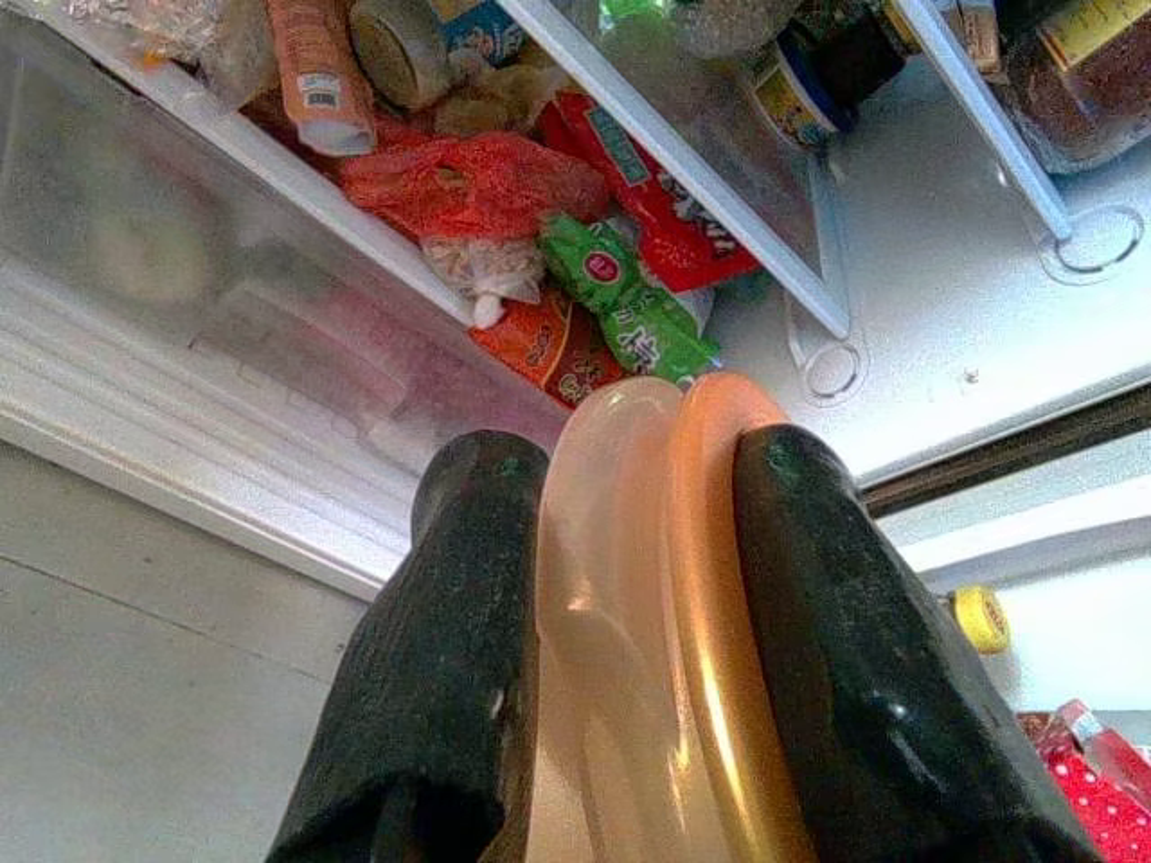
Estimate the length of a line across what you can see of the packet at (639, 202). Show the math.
True size ≈ 17.5 cm
Endpoints: (547, 110), (719, 282)
Apparent size = √((719 - 547)² + (282 - 110)²) = 243 px
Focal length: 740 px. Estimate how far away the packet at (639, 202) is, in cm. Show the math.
Depth = focal length × true size / apparent size = 740 × 17.5 / 243 = 53.3 cm
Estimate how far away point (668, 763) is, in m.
0.068
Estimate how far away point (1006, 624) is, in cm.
35.1
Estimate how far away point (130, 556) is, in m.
0.654
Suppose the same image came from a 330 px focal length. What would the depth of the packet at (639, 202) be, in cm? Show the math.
Depth = focal length × true size / apparent size = 330 × 17.5 / 243 = 23.8 cm
